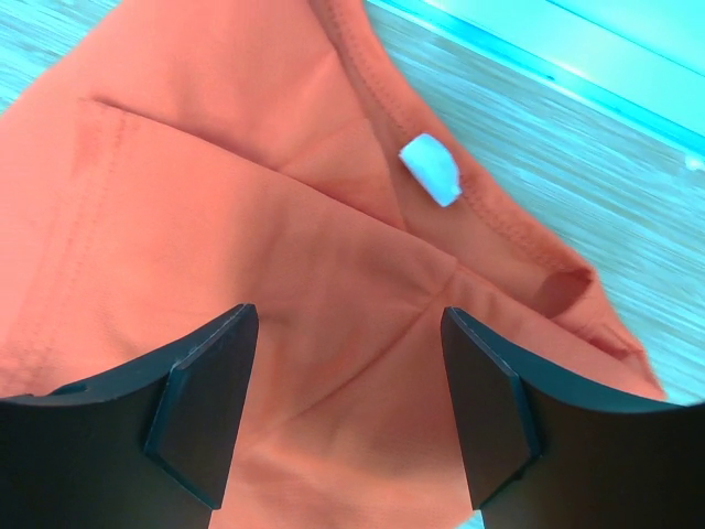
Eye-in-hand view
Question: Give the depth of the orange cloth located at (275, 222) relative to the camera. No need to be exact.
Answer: Around 0.15 metres.

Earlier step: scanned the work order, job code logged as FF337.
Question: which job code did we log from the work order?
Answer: The logged job code was FF337.

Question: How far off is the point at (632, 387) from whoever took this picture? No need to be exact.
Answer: Roughly 0.16 metres from the viewpoint.

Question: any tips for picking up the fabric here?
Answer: Pinch a raised fold and lift slowly so it doesn't slip out.

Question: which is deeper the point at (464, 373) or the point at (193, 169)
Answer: Looks like the point at (193, 169).

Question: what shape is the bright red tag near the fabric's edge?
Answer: Tag is light blue, not red; roughly rectangular

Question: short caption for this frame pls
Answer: Gripper over crumpled orange fabric

